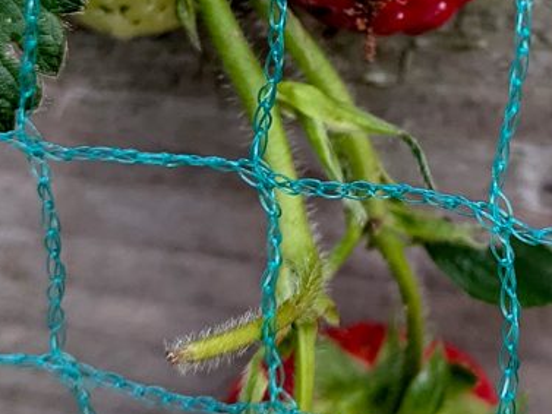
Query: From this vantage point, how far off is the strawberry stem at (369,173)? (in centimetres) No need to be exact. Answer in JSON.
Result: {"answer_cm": 20}
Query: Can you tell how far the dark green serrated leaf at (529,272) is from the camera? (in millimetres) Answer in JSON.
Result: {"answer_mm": 213}
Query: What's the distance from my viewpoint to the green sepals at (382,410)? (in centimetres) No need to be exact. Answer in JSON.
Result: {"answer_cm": 21}
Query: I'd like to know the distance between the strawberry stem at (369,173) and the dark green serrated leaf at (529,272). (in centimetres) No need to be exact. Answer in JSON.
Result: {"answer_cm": 2}
